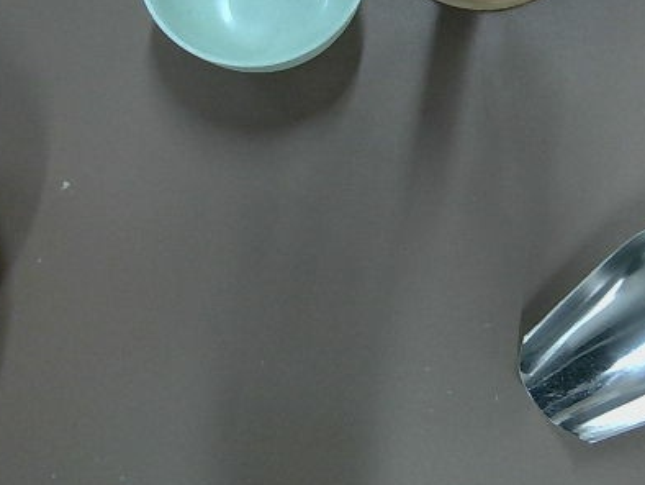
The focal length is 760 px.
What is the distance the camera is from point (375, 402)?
17.76 inches

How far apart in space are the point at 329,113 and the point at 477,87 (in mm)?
94

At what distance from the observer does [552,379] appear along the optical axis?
1.393ft

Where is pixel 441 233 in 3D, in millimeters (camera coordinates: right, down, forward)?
(72, -5, 458)

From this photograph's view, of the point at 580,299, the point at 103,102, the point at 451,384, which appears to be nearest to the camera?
the point at 580,299

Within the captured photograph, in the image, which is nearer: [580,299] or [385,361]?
[580,299]

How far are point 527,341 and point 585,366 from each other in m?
0.034

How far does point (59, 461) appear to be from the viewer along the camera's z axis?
47.0 cm

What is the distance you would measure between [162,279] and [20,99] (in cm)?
15.0

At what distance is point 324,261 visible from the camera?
0.465 metres

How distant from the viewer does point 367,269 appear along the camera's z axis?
461 millimetres

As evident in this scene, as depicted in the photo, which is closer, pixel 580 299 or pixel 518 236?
pixel 580 299

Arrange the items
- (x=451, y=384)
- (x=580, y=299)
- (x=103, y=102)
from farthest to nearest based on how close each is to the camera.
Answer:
(x=103, y=102) → (x=451, y=384) → (x=580, y=299)

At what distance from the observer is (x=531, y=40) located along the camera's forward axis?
18.31 inches

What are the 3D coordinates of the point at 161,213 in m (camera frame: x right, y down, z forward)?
(-0.099, -0.018, 0.481)

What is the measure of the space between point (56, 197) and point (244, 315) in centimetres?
14.1

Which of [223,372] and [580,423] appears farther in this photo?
[223,372]

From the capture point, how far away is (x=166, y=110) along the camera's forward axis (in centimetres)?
48.8

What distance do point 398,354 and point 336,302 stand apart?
0.160 ft

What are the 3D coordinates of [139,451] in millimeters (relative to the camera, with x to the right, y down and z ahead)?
(-107, 123, 465)

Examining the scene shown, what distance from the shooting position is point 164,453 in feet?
1.519

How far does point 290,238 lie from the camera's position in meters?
0.469

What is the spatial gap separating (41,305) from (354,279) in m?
0.192
